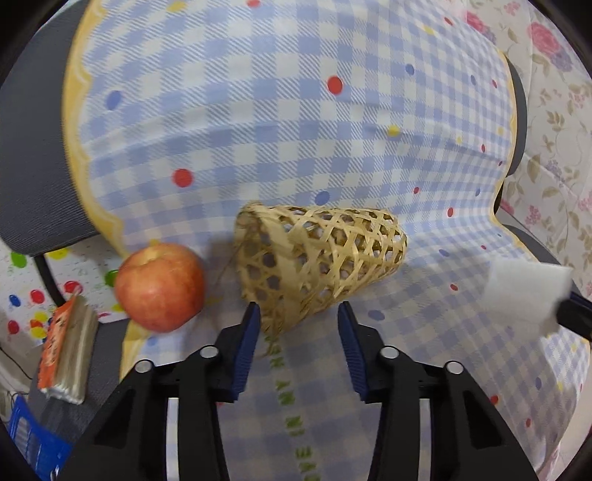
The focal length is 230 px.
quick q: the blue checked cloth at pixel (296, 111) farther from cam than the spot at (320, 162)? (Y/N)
N
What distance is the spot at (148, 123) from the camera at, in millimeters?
Its depth is about 108 mm.
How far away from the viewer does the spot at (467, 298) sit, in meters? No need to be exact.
Its depth is about 0.18 m.
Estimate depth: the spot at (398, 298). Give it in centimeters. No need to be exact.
Its depth is about 19 cm.
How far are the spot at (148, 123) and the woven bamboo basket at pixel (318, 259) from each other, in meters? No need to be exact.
Around 0.14 m, point to point.
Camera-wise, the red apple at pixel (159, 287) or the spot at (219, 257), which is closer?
The red apple at pixel (159, 287) is closest.
